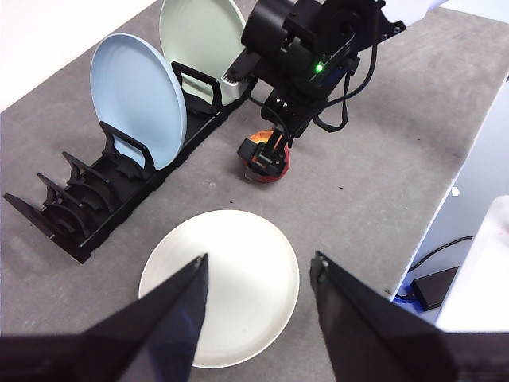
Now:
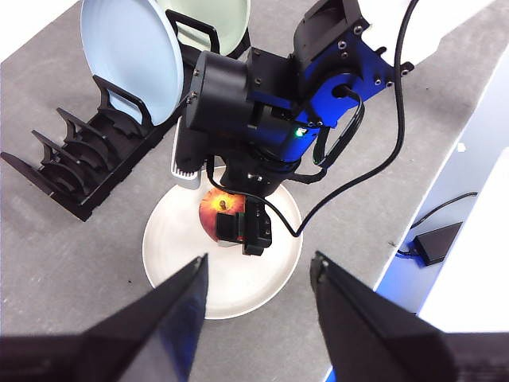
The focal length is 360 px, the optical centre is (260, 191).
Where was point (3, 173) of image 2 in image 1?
[4, 213]
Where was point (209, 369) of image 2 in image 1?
out of view
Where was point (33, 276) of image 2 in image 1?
[27, 319]
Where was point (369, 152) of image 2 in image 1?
[364, 199]
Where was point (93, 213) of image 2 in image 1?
[92, 255]
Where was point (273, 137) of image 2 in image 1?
moved
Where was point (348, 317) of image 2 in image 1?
on the gripper
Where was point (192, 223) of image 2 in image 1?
hidden
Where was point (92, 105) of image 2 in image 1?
[97, 149]
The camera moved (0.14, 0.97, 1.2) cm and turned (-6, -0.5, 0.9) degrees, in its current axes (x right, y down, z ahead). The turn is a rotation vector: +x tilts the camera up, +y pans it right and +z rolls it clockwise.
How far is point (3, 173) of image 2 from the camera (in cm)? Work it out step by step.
In image 1: (4, 213)
Lens distortion: small
Without the rotation = (4, 213) rotated by (6, 0.5, -0.9) degrees = (9, 179)
Parallax in x = 9 - 3 = 6 px, too small to triangulate
Estimated depth: about 57.6 cm
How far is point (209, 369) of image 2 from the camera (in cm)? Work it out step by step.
In image 1: out of view, so can't triangulate
Estimated depth: about 40.4 cm
